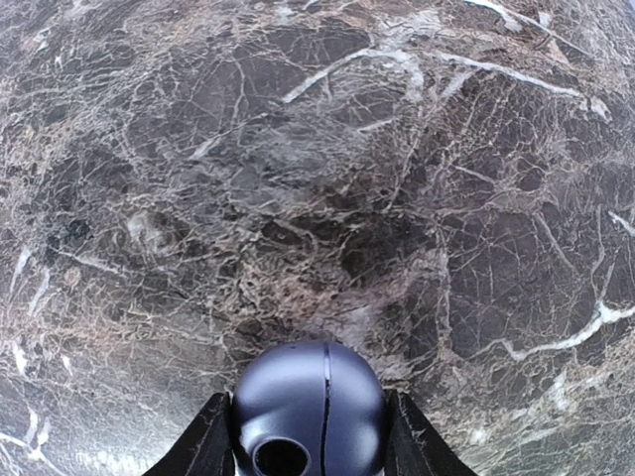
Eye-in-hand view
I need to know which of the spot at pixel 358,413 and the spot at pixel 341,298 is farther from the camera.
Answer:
The spot at pixel 341,298.
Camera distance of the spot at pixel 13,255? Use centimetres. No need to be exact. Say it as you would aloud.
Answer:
Eleven centimetres.
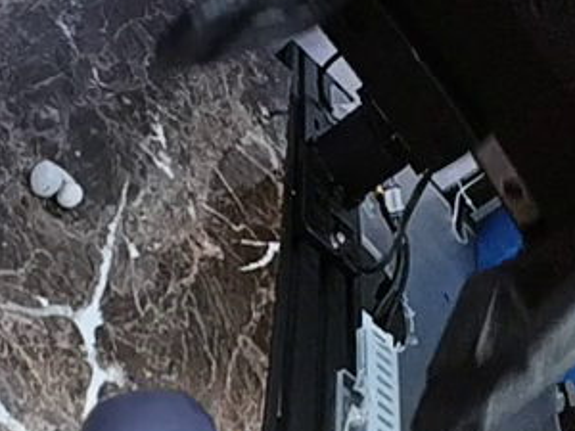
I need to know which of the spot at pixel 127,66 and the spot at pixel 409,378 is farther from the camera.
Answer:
The spot at pixel 409,378.
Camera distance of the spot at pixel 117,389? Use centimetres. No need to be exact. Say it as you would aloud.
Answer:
Twenty-seven centimetres.
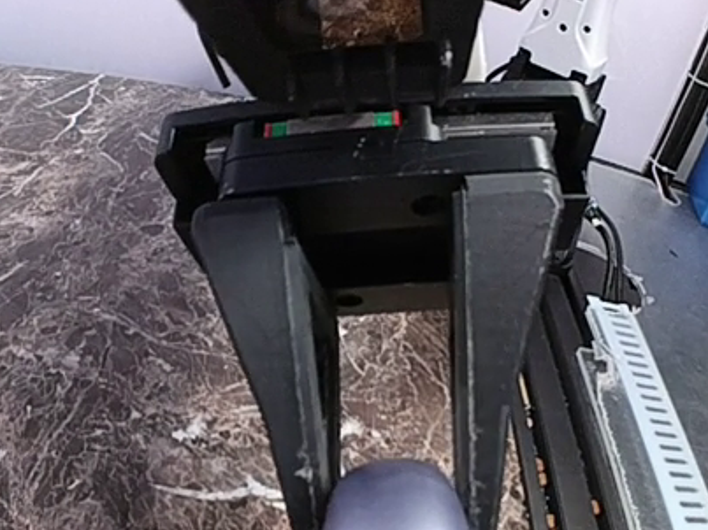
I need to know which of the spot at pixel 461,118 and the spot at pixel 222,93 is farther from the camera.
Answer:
The spot at pixel 222,93.
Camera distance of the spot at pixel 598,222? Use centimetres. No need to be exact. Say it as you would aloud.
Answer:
Fifty-three centimetres.
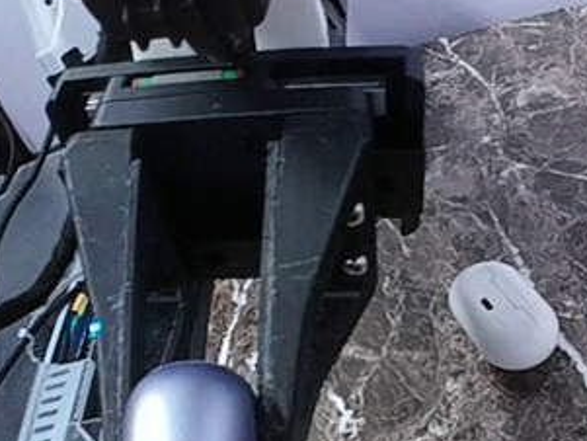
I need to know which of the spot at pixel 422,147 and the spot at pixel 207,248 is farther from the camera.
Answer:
The spot at pixel 207,248.
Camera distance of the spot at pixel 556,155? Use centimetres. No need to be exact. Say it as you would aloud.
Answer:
Forty-one centimetres.
